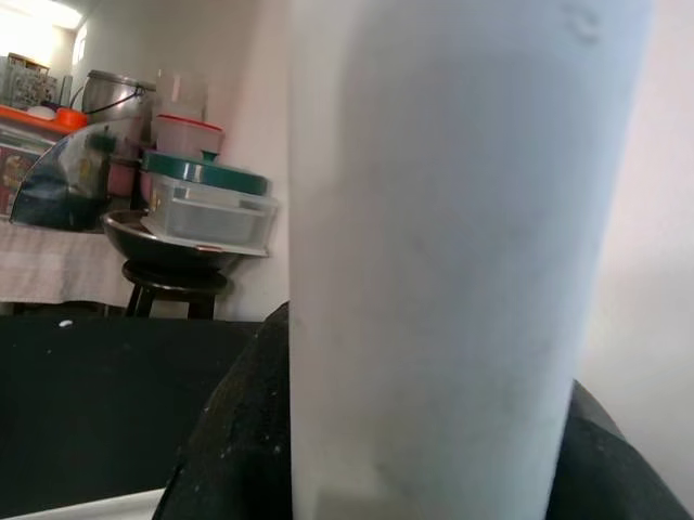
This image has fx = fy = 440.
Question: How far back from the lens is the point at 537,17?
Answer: 5.1 centimeters

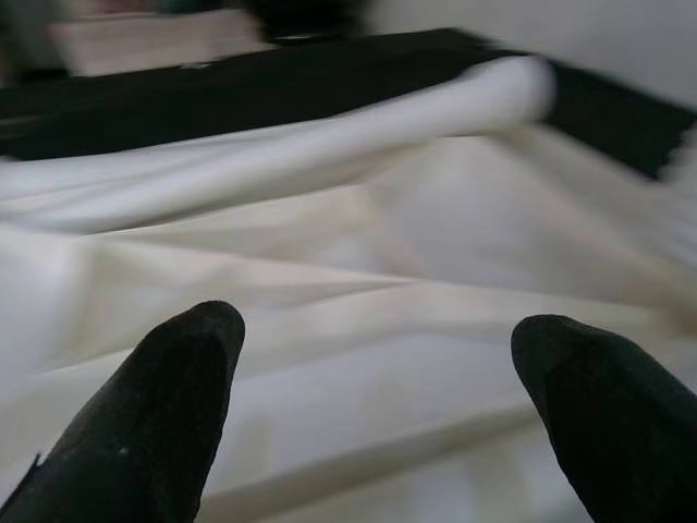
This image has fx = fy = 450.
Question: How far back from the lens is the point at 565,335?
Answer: 8.3 centimeters

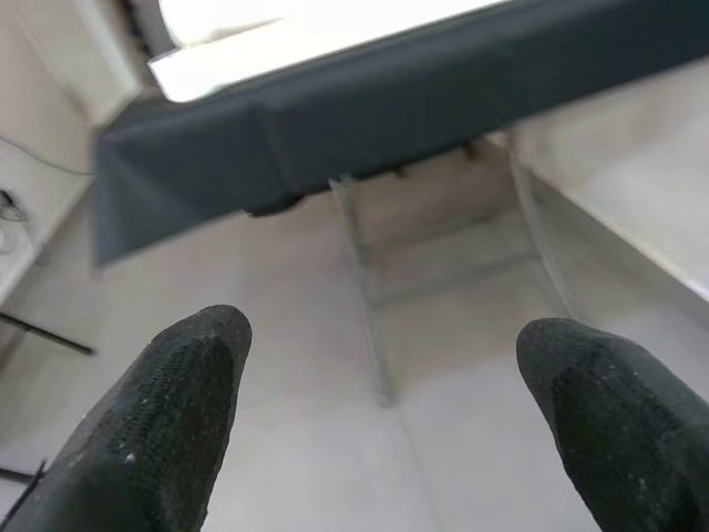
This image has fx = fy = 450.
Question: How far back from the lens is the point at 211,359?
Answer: 8.0 centimeters

